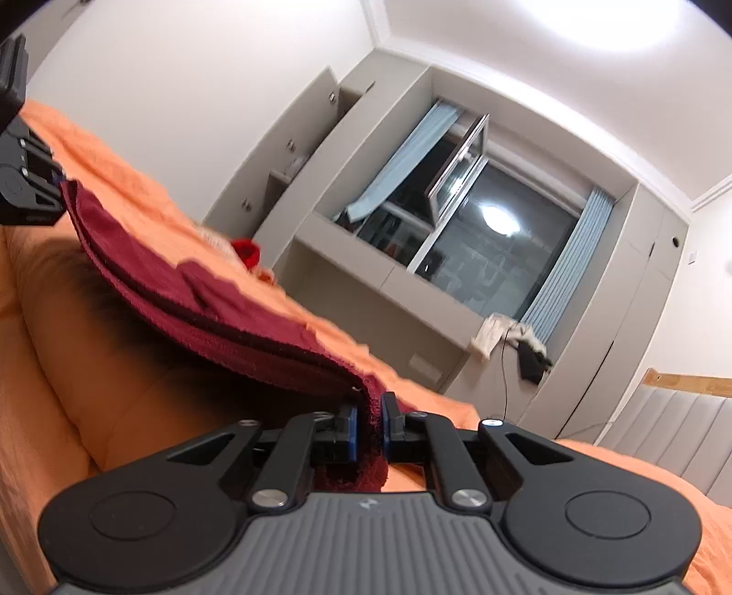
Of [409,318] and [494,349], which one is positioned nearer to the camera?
[494,349]

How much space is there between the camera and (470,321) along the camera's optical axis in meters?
1.92

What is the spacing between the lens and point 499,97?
6.775 ft

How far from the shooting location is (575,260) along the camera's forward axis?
221.6 centimetres

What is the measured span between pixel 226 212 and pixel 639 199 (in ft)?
9.81

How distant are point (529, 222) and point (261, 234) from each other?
7.398 feet

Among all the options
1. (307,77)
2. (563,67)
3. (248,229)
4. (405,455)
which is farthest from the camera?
(248,229)

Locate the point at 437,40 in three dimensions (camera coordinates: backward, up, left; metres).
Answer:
(-2.034, 2.265, -0.552)

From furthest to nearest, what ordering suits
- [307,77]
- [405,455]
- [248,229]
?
[248,229] > [307,77] > [405,455]

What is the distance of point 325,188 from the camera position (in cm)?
218.2

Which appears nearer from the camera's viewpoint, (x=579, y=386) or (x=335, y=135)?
(x=579, y=386)

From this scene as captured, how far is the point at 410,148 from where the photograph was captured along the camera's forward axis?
2.52m

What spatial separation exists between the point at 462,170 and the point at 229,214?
182.3 centimetres

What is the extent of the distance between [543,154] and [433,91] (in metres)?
1.09

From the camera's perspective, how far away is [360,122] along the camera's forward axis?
218.9 cm

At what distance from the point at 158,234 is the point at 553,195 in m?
2.94

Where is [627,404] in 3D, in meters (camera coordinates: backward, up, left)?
(-1.223, -0.402, -1.208)

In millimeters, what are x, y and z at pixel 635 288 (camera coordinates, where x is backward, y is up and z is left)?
(-1704, 201, -1721)

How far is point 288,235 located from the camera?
219.8 cm

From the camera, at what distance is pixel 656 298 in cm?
165.2

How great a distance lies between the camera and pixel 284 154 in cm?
232.9

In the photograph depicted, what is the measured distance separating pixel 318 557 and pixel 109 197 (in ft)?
2.50
